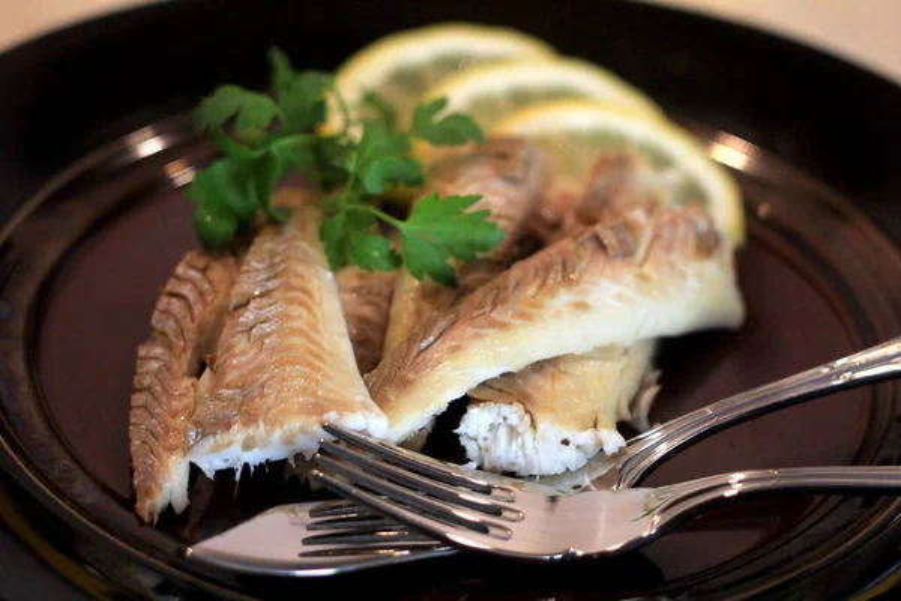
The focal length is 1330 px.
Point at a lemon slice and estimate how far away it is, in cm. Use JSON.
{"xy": [640, 137], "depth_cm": 36.7}
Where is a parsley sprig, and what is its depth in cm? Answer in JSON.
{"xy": [335, 175], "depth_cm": 34.4}
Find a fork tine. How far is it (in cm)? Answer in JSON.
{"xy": [401, 511], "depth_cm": 26.1}
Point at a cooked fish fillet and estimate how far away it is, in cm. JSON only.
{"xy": [566, 308], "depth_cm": 30.2}
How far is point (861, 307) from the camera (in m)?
0.34
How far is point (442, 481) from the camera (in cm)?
27.0
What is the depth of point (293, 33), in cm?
41.8
